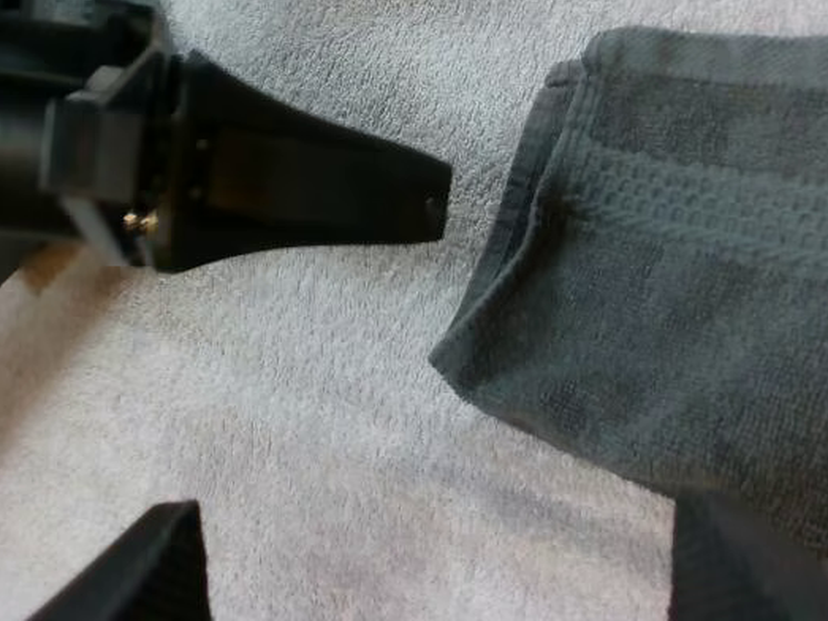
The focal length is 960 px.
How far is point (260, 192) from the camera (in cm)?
24.7
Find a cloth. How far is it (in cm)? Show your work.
Location: (667, 312)
Opposite edges: (657, 30), (657, 488)
Size in pixels = 488 - 30 = 458 px
Physical size: about 15.8 cm
Distance = focal length * physical size / size in pixels = 960 * 15.8 / 458 = 33.1 cm
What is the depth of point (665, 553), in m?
0.31
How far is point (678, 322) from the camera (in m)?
0.32
